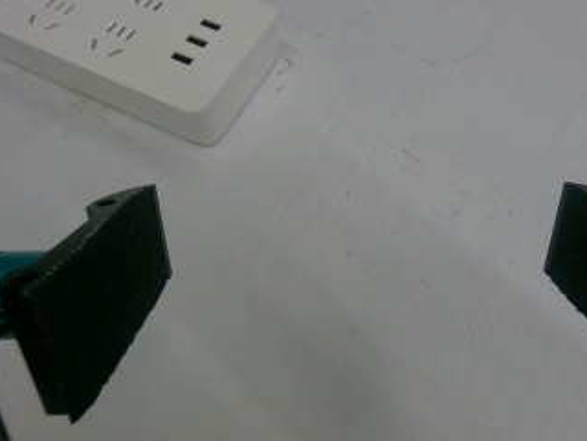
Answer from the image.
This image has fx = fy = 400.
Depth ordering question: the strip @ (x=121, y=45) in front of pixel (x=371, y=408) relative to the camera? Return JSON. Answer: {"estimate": false}
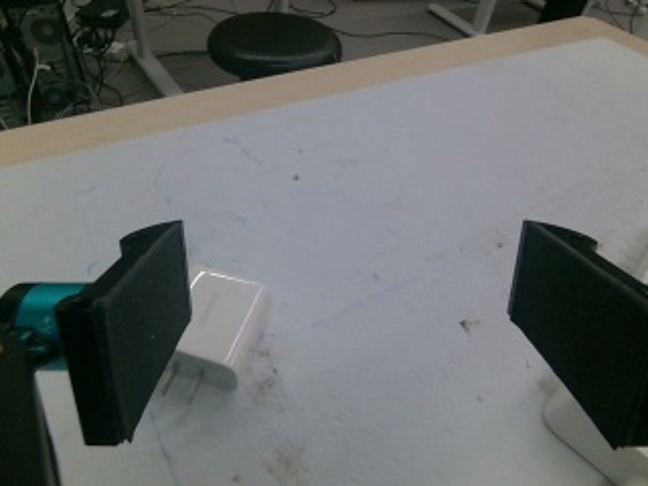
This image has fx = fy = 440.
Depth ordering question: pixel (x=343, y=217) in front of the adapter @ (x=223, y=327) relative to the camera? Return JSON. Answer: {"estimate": false}
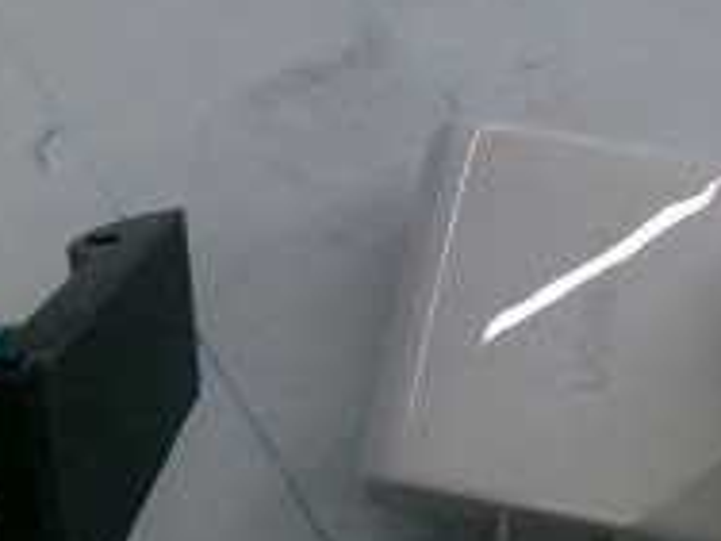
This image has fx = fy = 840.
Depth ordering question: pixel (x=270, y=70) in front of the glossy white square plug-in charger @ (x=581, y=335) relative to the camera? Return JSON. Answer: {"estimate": false}
